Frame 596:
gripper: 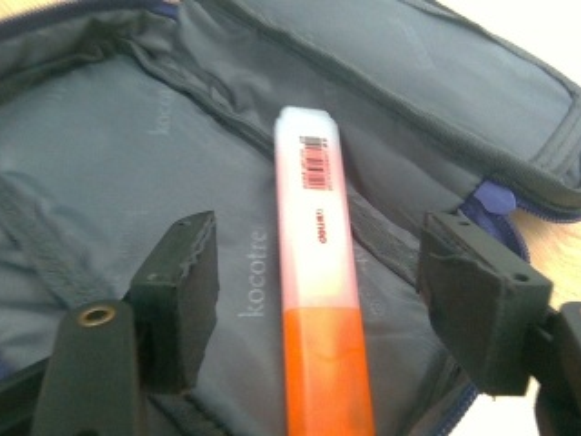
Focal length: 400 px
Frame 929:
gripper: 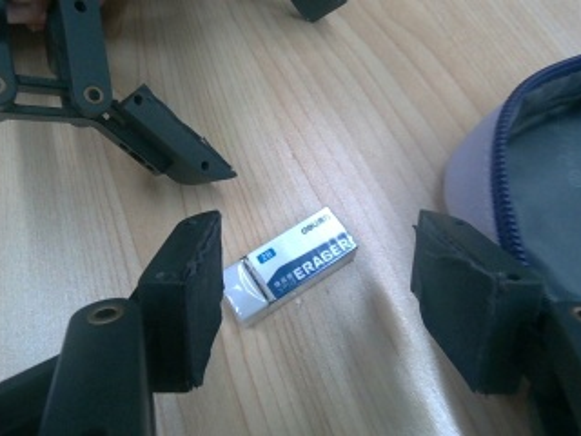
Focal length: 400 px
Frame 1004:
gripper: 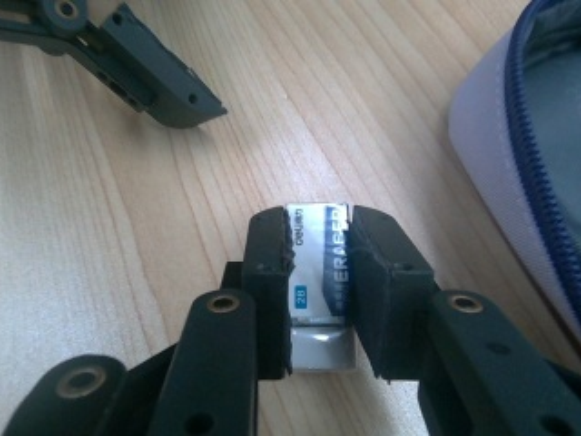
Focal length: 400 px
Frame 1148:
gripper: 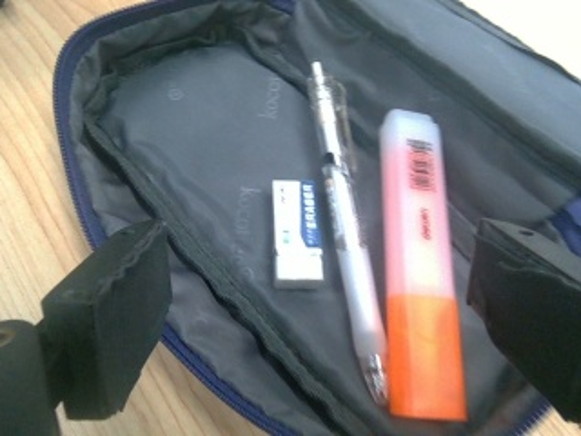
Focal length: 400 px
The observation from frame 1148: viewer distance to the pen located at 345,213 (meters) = 0.159
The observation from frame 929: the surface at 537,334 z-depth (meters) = 0.067
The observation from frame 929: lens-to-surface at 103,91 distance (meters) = 0.108
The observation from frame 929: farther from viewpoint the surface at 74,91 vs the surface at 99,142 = surface at 99,142
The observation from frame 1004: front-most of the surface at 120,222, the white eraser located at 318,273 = white eraser located at 318,273
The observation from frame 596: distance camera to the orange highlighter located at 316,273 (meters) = 0.130
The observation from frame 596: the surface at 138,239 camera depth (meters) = 0.150
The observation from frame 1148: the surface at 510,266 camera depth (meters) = 0.081
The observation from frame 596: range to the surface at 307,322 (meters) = 0.123
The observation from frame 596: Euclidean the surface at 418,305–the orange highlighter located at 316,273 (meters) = 0.045
